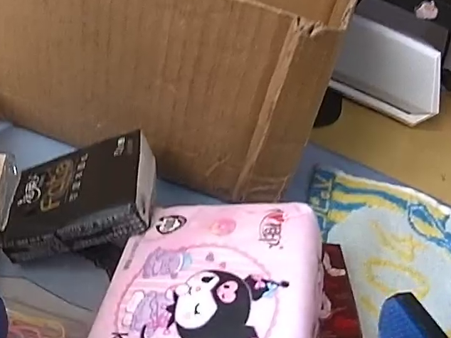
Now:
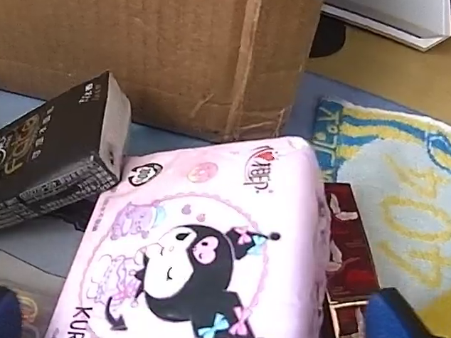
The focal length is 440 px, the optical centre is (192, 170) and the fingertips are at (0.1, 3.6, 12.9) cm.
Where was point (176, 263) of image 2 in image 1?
[202, 300]
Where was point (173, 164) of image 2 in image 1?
[196, 218]
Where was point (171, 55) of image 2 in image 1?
[196, 120]
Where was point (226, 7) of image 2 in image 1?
[251, 85]
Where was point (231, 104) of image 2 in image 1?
[243, 167]
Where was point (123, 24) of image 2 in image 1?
[157, 88]
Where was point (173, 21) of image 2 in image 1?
[203, 91]
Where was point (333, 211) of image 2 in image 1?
[326, 267]
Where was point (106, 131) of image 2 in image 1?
[140, 184]
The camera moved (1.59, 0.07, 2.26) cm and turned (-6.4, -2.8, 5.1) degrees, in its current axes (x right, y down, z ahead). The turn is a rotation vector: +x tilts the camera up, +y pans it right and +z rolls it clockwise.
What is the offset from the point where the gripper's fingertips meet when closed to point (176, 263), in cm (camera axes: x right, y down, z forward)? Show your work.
In image 1: (202, 300)
Lens distortion: small
With the camera's turn undone = (202, 300) rotated by (6.4, 2.8, -5.1) degrees = (232, 246)
Parallax in x = 232 - 176 = 56 px
Pixels from centre = 232 - 192 = 40 px
Depth = (focal length * move right - pixels from centre * move ahead) / parallax = (440 * 1.59 - 40 * 2.26) / 56 = (699.6 - 90.4) / 56 = 609.2 / 56 = 10.9 cm
Right of the camera = (x - centre x) * depth / focal length = (176 - 192) * 10.9 / 440 = -0.4 cm
Down from the camera = (y - centre y) * depth / focal length = (263 - 170) * 10.9 / 440 = 2.3 cm
From the fingertips = (right, down, depth) - fingertips = (-0.4, 2.3, 10.9) - (0.1, 3.6, 12.9) = (-0.5, -1.3, -2.0) cm
Between the fingers? maybe
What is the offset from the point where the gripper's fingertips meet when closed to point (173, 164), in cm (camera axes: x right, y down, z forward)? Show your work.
In image 1: (196, 218)
Lens distortion: small
With the camera's turn undone = (196, 218) rotated by (6.4, 2.8, -5.1) degrees = (219, 167)
Parallax in x = 219 - 173 = 46 px
Pixels from centre = 219 - 192 = 27 px
Depth = (focal length * move right - pixels from centre * move ahead) / parallax = (440 * 1.59 - 27 * 2.26) / 46 = (699.6 - 61.02) / 46 = 638.58 / 46 = 13.9 cm
Right of the camera = (x - centre x) * depth / focal length = (173 - 192) * 13.9 / 440 = -0.6 cm
Down from the camera = (y - centre y) * depth / focal length = (164 - 170) * 13.9 / 440 = -0.2 cm
From the fingertips = (right, down, depth) - fingertips = (-0.6, -0.2, 13.9) - (0.1, 3.6, 12.9) = (-0.7, -3.8, 1.0) cm
Between the fingers? no
